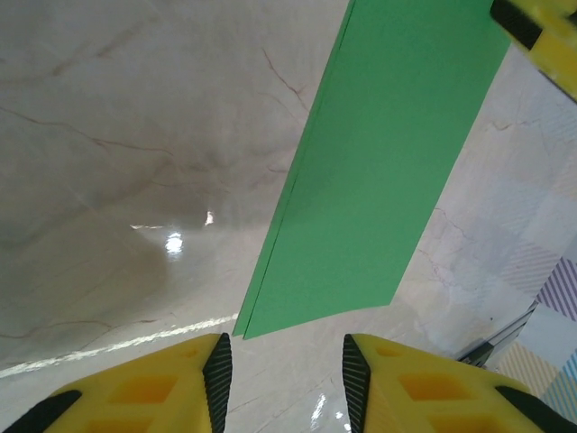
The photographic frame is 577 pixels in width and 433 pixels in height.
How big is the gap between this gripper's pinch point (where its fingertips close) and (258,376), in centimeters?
6.8

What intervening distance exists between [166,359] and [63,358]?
35 millimetres

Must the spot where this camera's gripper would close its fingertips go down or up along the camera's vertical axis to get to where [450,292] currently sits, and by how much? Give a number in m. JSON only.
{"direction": "down", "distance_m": 0.021}

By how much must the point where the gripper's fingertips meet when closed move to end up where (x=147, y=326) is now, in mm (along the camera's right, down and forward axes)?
(-40, -4, 8)

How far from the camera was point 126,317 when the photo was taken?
0.312ft

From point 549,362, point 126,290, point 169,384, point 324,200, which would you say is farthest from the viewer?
point 549,362

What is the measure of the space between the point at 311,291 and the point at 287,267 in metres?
0.02

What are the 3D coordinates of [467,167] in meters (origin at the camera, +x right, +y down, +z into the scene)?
(0.096, -0.026, 0.183)

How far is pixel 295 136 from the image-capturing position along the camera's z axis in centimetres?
10.2

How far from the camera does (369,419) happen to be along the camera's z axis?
2.69 inches

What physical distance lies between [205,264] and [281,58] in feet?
0.20

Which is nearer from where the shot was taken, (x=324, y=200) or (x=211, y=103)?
(x=211, y=103)

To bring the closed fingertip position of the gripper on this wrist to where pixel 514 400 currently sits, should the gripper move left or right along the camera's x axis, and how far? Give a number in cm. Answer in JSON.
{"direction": "right", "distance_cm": 3.8}

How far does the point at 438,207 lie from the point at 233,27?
14.5cm

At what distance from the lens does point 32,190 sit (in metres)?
0.07

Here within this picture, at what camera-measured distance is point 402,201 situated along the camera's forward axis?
0.16m

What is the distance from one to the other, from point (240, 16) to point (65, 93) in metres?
0.04

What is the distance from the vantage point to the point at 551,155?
0.26 m

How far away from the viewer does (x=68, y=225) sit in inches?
2.95

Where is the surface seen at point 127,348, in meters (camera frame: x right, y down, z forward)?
(-0.044, 0.037, 0.100)

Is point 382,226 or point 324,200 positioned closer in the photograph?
point 324,200

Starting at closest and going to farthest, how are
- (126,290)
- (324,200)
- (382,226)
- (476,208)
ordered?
1. (126,290)
2. (324,200)
3. (382,226)
4. (476,208)

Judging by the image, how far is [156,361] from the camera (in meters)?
0.07

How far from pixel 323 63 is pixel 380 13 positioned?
24mm

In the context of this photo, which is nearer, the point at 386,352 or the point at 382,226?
the point at 386,352

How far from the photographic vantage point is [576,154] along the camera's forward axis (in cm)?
30.7

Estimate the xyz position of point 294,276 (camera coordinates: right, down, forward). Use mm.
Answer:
(4, 22, 134)
